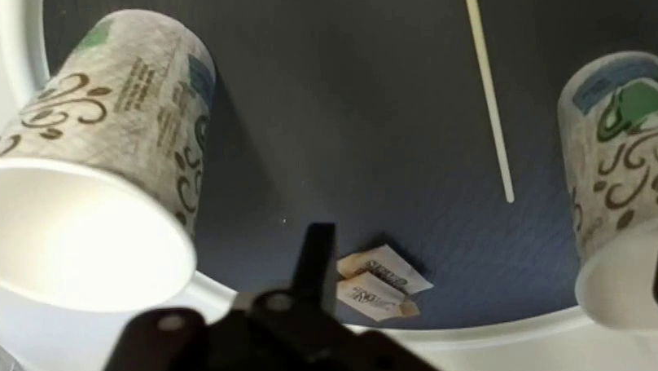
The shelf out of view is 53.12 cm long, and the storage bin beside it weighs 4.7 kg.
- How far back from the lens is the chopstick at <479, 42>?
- Close to 11.2 inches.
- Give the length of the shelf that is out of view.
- The shelf is 53.12 cm long.
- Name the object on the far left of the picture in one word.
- Cup
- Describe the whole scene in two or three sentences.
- Two patterned paper cups lie on or near a dark surface with a curved white rim, one on the left and one on the right. A thin pale stick and some small tan and white paper packets lie between them. Part of a black gripper is blurred at the bottom of the view.
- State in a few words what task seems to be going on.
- Picking up small paper packets
